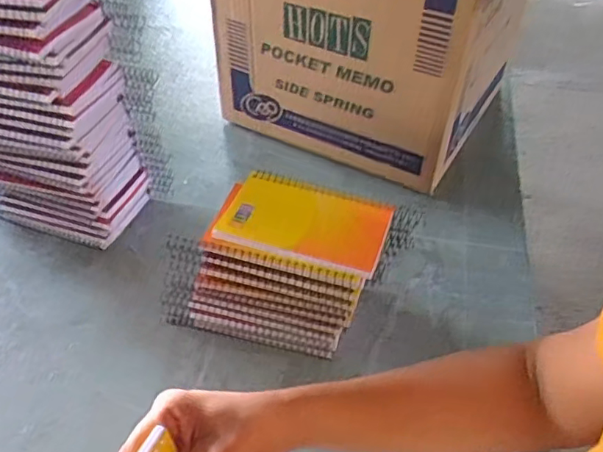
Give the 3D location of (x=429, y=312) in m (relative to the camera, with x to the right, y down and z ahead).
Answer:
(0.123, 0.083, 0.526)

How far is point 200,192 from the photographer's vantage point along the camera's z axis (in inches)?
25.58

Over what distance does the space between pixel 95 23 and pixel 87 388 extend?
1.020 ft

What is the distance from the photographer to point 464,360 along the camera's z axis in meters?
0.391

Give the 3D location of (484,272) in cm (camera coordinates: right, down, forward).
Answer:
(18.9, 4.8, 56.7)

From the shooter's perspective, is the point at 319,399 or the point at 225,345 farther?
the point at 225,345

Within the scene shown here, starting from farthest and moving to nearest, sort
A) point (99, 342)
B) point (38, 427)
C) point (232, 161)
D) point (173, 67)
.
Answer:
point (173, 67)
point (232, 161)
point (99, 342)
point (38, 427)

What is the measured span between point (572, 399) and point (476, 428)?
7.1 cm

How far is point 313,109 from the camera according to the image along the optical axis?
643 millimetres

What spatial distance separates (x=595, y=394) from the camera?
0.382 meters

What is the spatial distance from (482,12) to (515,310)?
28.7cm

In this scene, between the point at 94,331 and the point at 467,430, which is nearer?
the point at 467,430

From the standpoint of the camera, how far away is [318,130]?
660 mm

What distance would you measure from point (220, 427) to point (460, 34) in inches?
15.81

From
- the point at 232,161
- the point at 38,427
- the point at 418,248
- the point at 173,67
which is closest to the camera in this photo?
the point at 38,427

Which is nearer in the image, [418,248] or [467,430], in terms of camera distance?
[467,430]

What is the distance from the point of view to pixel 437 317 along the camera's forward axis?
1.714 feet

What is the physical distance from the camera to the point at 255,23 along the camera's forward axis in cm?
60.6

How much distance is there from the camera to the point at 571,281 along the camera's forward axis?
172.5 cm

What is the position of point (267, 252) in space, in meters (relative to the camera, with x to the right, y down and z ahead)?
(-0.026, 0.021, 0.427)

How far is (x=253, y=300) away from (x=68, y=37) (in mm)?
273

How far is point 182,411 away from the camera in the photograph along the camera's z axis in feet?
1.066

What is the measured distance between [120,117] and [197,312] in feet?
0.716
